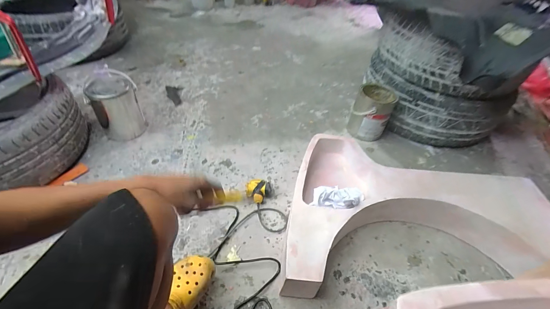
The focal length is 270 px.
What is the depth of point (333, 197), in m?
0.806
